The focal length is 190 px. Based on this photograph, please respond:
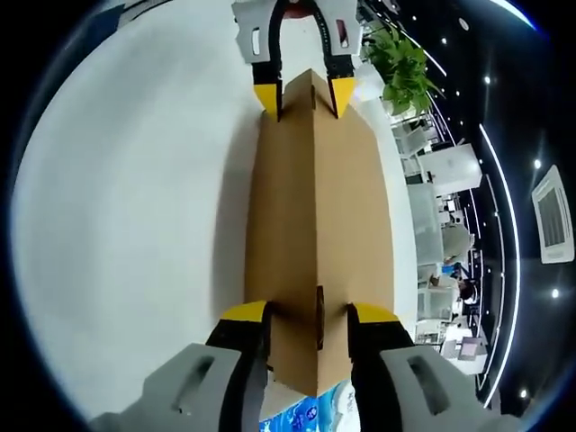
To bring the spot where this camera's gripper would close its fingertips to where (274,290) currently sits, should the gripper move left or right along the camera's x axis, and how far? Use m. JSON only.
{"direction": "left", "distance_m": 0.028}

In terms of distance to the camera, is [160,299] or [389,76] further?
[389,76]

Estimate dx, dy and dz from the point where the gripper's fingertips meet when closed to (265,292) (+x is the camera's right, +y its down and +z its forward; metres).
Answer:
(-0.036, -0.001, 0.006)

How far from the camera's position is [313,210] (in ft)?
0.39

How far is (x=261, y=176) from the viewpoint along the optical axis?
178 millimetres

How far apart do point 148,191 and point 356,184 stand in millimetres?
183

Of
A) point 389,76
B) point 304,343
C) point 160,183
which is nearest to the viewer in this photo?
point 304,343

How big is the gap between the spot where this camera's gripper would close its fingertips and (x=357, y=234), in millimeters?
61

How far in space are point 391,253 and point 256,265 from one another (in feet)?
0.48

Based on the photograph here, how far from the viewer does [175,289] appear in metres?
0.12

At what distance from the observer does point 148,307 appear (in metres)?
0.10

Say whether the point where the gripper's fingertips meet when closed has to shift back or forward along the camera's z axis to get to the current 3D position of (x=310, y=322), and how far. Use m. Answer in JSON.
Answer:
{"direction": "back", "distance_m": 0.027}

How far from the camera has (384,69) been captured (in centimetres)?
43.6

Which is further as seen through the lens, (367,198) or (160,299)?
(367,198)

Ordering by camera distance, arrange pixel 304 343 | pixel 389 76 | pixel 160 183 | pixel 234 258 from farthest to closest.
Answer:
pixel 389 76 → pixel 234 258 → pixel 160 183 → pixel 304 343

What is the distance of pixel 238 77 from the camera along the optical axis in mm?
208

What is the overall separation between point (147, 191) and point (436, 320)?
2.58m

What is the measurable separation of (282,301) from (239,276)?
68 millimetres

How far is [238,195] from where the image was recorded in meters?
0.19

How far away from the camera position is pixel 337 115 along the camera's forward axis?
16.5 centimetres

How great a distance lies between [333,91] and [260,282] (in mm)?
175

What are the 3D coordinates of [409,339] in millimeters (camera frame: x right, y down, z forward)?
(48, 52, 60)

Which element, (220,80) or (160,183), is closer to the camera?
(160,183)

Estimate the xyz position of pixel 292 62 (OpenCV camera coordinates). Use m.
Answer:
(-0.014, -0.367, 0.328)

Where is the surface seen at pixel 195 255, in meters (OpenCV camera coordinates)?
(-0.088, 0.029, 0.144)

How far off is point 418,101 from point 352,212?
0.62m

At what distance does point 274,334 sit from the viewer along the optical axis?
0.386ft
